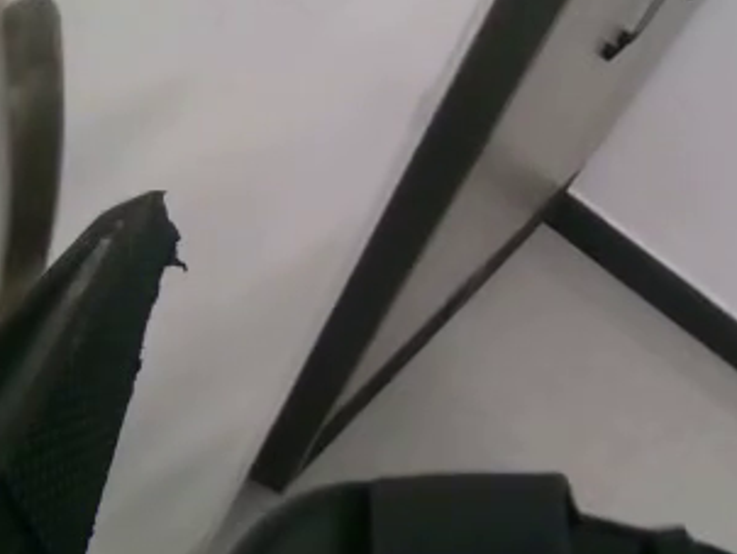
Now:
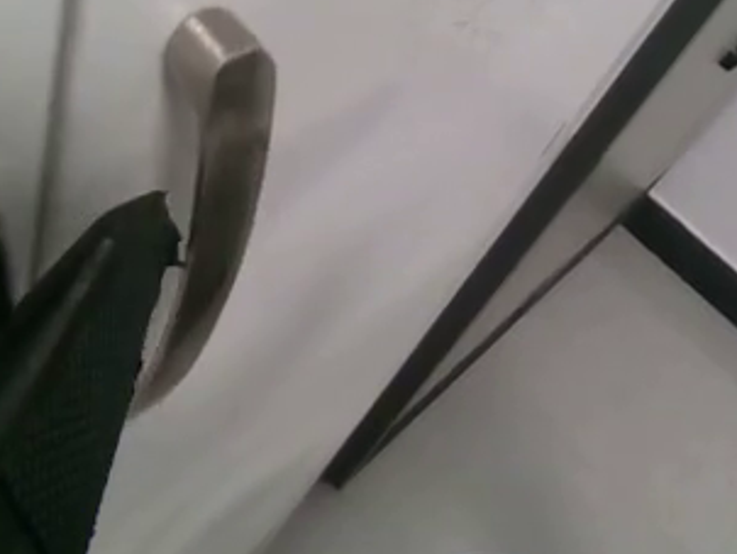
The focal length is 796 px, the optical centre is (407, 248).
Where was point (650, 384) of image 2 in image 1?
[587, 376]
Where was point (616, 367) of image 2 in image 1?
[553, 362]
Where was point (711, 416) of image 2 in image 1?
[649, 402]
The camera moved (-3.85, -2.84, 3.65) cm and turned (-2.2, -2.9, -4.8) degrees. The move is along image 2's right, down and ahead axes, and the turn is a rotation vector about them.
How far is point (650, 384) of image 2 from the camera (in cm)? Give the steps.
In image 1: (587, 376)
Lens distortion: small
Without the rotation = (587, 376) rotated by (2.2, 2.9, 4.8) degrees = (618, 363)
Disparity in x = 618 - 650 = -32 px
Pixels from centre = 618 - 407 = 211 px
Depth = (focal length · move right - pixels from centre · move ahead) / disparity = (796 · (-3.85) - 211 · 3.65) / (-32) = (-3064.6 - 770.15) / (-32) = -3834.75 / (-32) = 119.8 cm
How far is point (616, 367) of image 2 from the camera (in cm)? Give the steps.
In image 1: (553, 362)
Lens distortion: small
Without the rotation = (553, 362) rotated by (2.2, 2.9, 4.8) degrees = (585, 346)
Disparity in x = 585 - 616 = -31 px
Pixels from centre = 585 - 407 = 178 px
Depth = (focal length · move right - pixels from centre · move ahead) / disparity = (796 · (-3.85) - 178 · 3.65) / (-31) = (-3064.6 - 649.7) / (-31) = -3714.3 / (-31) = 119.8 cm
